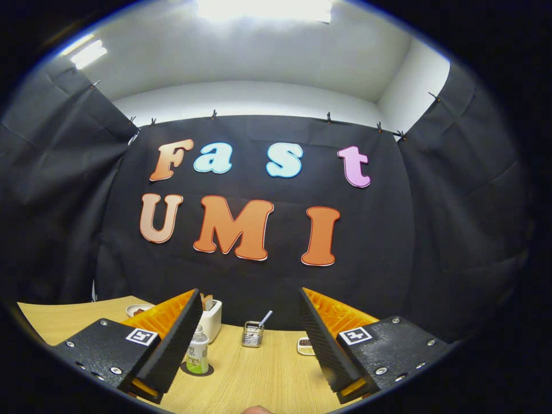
What is the distance between the camera and point (x=330, y=236) (inches)?
30.4 inches

I need to know which of point (x=219, y=317) and point (x=221, y=153) is farther from the camera.
point (x=221, y=153)

Tell me how far into the scene point (x=138, y=103) sits, measured from the camera. In inches, please.
61.0 inches

